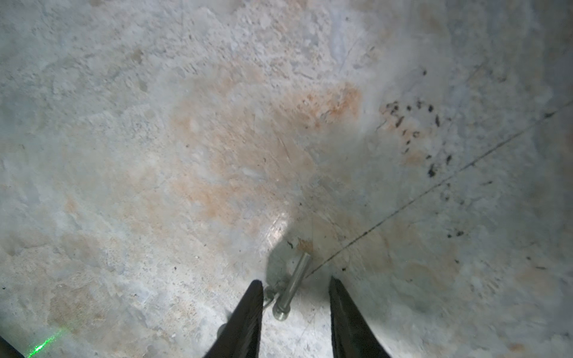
Point (409, 295) sits 0.089 m from the camera.
Point (66, 116) sits 0.118 m from the camera.
The thin silver screw seen at (291, 286) sits 0.102 m from the camera.
Point (277, 292) sits 0.104 m from the camera.
